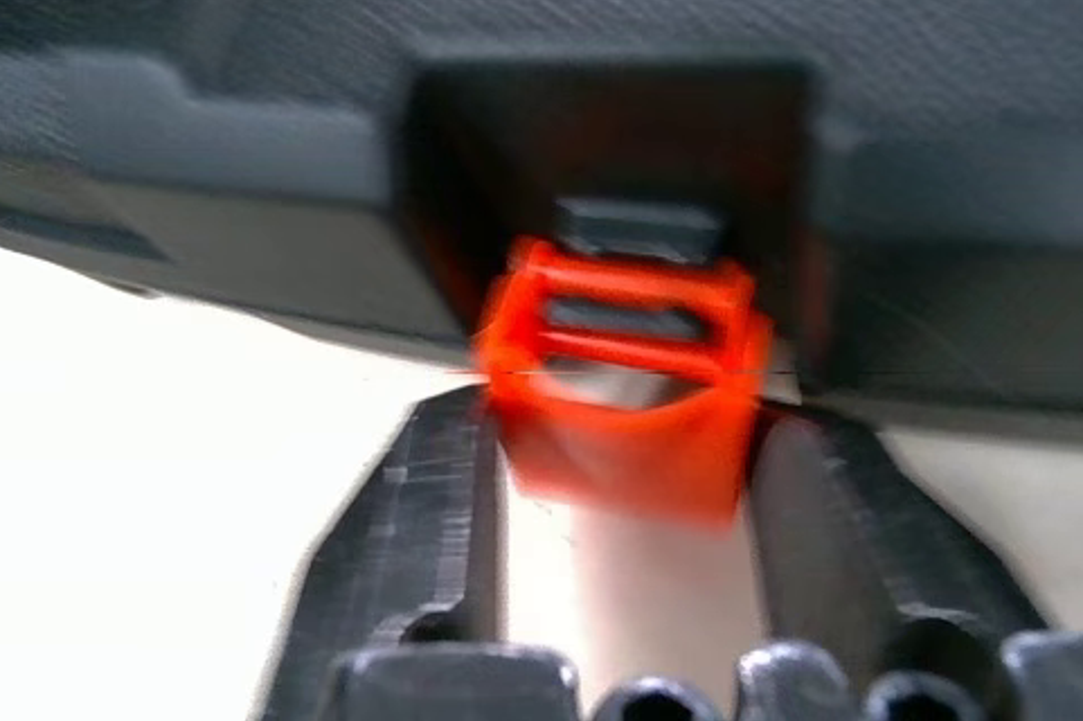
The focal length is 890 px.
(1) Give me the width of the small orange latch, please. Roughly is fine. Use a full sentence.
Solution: The small orange latch is roughly 1 inch across.
